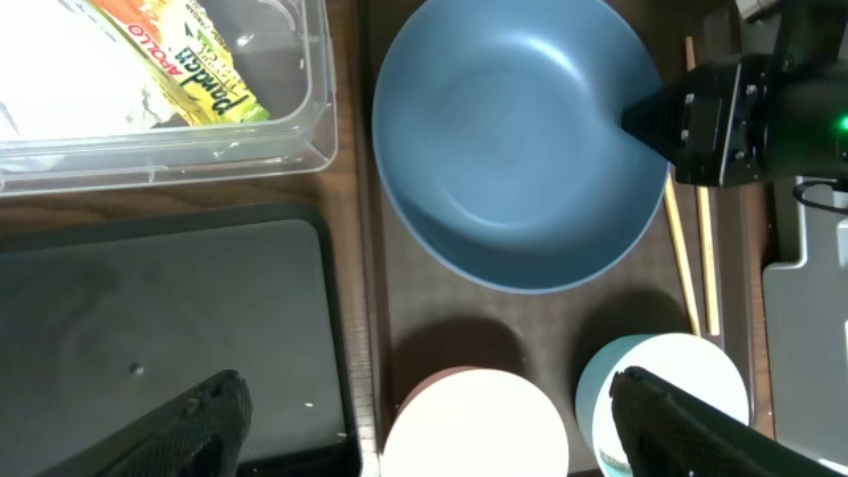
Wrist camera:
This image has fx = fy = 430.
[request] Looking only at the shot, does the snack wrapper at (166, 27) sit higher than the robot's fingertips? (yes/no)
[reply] yes
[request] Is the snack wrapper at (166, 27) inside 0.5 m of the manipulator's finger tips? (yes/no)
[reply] yes
